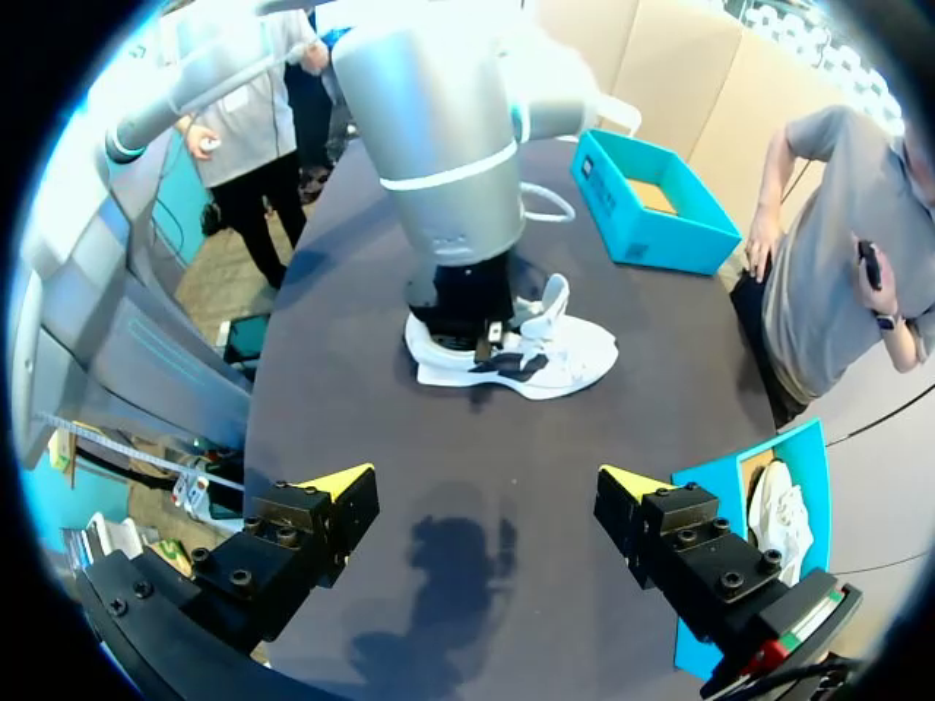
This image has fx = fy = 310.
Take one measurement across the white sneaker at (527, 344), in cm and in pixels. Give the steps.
True span ≈ 25.9 cm
Opposite edges: (418, 374), (597, 325)
Span in pixels = sqrt((597 - 418)^2 + (374 - 325)^2) = 186 px
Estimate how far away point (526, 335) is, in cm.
32.8
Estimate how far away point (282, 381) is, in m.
0.400
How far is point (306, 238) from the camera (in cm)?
53.1
